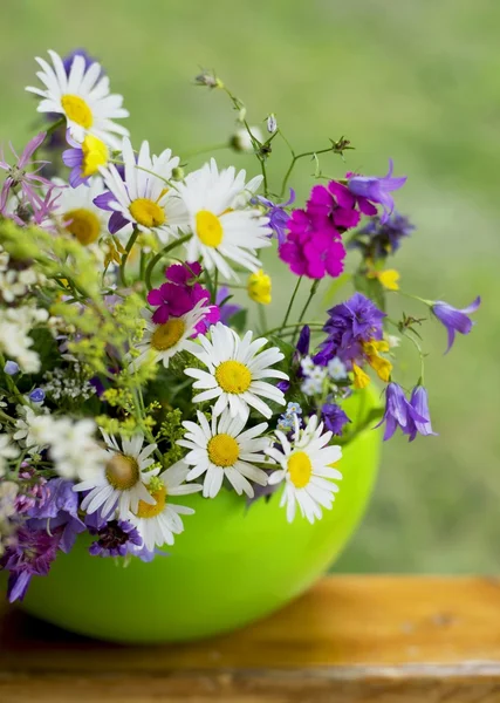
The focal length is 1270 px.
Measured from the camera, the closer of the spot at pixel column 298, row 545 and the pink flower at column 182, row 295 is the pink flower at column 182, row 295.
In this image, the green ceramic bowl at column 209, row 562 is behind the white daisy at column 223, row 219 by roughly 104 millimeters.
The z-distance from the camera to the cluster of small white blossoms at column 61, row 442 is 466 millimeters.
